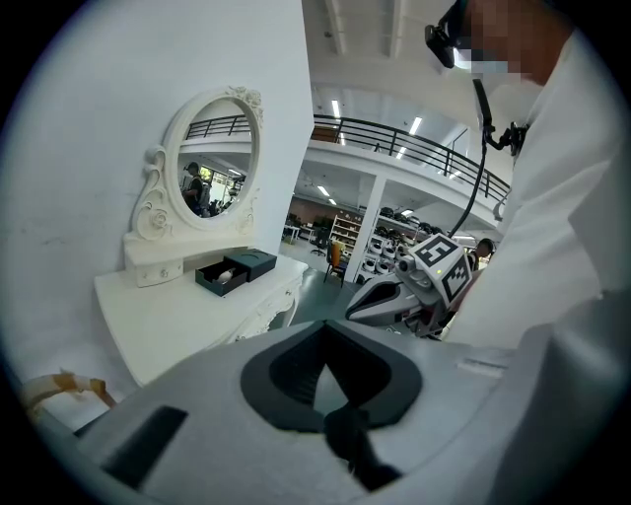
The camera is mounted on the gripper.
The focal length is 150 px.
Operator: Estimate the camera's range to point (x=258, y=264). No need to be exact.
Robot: Around 63 centimeters.
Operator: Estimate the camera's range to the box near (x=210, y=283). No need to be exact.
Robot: Around 44 centimeters.
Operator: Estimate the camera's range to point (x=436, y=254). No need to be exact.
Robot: Around 19 centimeters.
